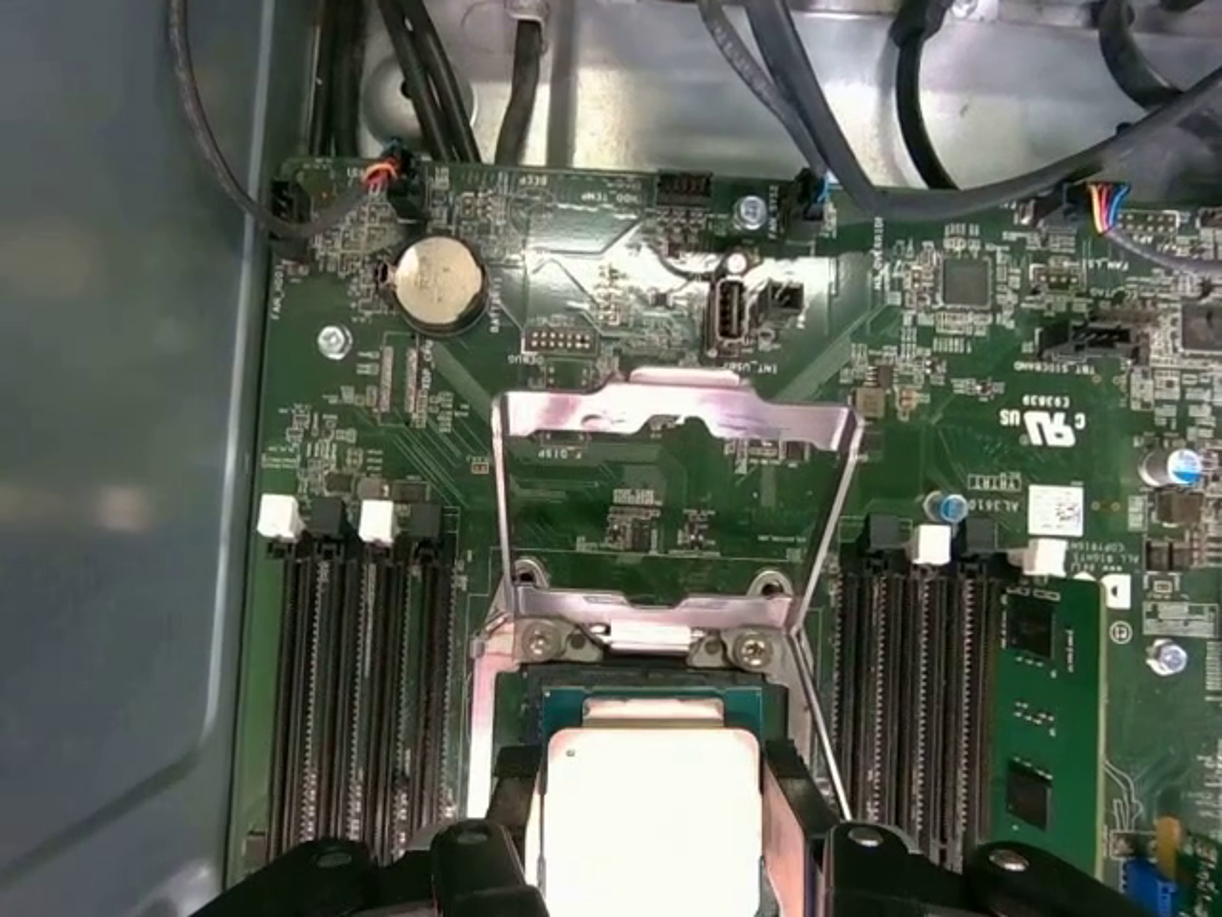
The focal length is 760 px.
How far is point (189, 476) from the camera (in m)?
0.149
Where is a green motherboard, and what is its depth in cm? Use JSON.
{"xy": [631, 251], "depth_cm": 17.6}
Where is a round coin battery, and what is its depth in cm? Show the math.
Location: (436, 285)
Edge pixels: (410, 245), (463, 317)
Size in pixels = sqrt((463 - 410)^2 + (317 - 245)^2) = 89 px
Real size: about 2.0 cm
Distance = focal length * real size / size in pixels = 760 * 2.0 / 89 = 17.1 cm
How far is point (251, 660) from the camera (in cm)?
16.6
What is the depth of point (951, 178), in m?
0.192
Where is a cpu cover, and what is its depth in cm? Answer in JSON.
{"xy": [669, 405], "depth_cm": 12.3}
